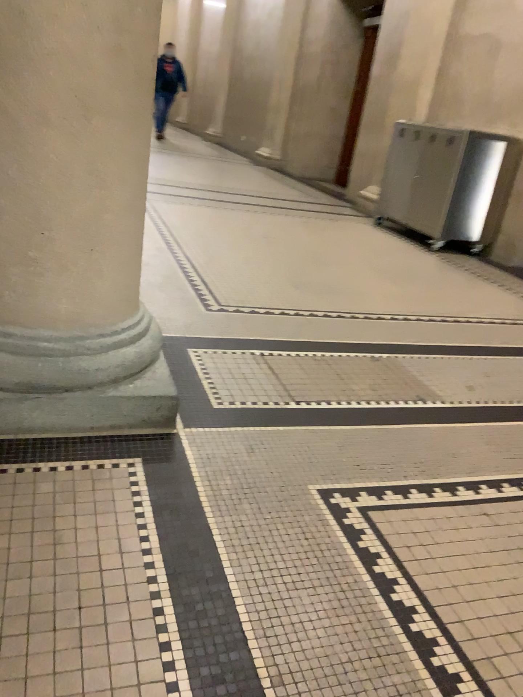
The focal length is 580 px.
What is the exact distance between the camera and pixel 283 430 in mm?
1812

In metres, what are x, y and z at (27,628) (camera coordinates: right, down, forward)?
(-0.41, 0.51, 1.03)

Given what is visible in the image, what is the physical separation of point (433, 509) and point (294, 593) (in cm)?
54

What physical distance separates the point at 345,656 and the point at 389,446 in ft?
2.71

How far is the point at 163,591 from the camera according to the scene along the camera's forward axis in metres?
1.15

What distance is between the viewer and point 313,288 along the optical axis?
3393mm

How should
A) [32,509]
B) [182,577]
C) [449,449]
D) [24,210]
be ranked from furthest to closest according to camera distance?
1. [449,449]
2. [24,210]
3. [32,509]
4. [182,577]

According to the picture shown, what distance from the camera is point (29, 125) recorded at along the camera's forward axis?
4.55 feet

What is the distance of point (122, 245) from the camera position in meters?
1.66

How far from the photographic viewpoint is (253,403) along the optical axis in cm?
196

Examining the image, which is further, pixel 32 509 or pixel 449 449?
pixel 449 449

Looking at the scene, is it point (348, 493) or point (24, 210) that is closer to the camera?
point (24, 210)

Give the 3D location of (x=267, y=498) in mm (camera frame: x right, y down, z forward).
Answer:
(17, 404, 1487)

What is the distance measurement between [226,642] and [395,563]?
0.46m

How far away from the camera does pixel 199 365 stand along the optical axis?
2168 mm

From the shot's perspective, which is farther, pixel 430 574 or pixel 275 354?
pixel 275 354

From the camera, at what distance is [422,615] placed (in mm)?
1207

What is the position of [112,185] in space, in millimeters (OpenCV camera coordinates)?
(-396, -415, 1543)

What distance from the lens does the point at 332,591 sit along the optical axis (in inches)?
48.3

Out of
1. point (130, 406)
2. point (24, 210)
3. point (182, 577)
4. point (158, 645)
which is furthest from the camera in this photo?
point (130, 406)

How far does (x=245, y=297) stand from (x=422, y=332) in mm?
924

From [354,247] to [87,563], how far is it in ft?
12.9

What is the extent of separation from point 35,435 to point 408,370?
1.50 m
